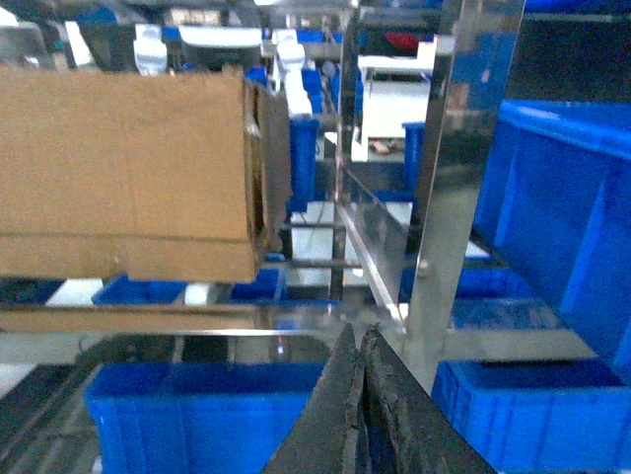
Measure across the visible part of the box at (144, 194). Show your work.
True size ≈ 18.5 cm
Edges: (144, 279), (145, 77)
Size in pixels = sqrt((145 - 144)^2 + (279 - 77)^2) = 202 px
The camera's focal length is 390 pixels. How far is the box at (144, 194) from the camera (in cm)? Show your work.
Distance from the camera = focal length * true size / size in pixels = 390 * 18.5 / 202 = 35.7 cm
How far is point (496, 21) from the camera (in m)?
0.258
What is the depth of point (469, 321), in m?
0.391
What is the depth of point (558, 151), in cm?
35.3
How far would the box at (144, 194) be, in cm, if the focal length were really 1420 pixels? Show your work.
Distance from the camera = focal length * true size / size in pixels = 1420 * 18.5 / 202 = 130.0 cm
